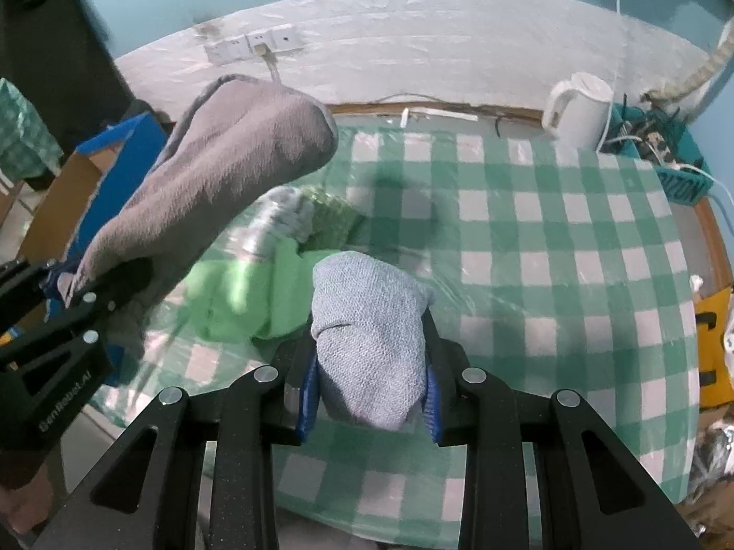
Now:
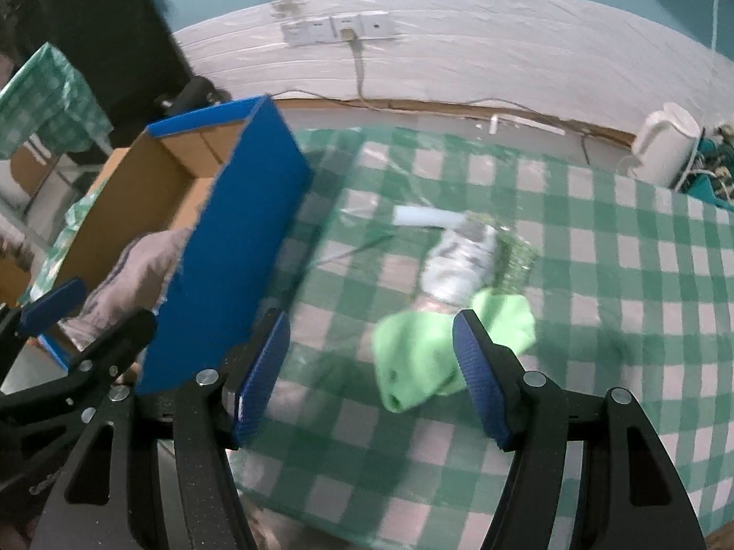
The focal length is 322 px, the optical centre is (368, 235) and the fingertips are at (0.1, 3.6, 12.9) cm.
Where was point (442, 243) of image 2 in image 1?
[261, 208]
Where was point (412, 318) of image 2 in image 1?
[224, 266]
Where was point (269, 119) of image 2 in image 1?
[149, 132]
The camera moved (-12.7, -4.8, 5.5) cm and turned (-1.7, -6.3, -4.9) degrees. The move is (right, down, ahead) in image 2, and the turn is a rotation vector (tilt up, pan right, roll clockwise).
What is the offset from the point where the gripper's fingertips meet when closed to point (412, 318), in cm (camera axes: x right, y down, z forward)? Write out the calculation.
Same point in image 1: (224, 266)
Lens distortion: too large to triangulate
Depth ~ 21.3 cm
Right of the camera ~ 3.0 cm
Down from the camera ~ 5.7 cm
From the fingertips = (right, down, depth) - fingertips = (3.0, 5.7, 21.3) - (0.1, 3.6, 12.9) = (2.9, 2.1, 8.4) cm
Would the fingertips close on that exact spot? no
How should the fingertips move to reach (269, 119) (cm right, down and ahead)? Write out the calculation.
Same point in image 1: (149, 132)
Lens distortion: too large to triangulate
Depth ~ 28.0 cm
Right of the camera ~ -9.3 cm
Down from the camera ~ -10.9 cm
From the fingertips = (right, down, depth) - fingertips = (-9.3, -10.9, 28.0) - (0.1, 3.6, 12.9) = (-9.4, -14.5, 15.1) cm
Would the fingertips close on that exact spot? no
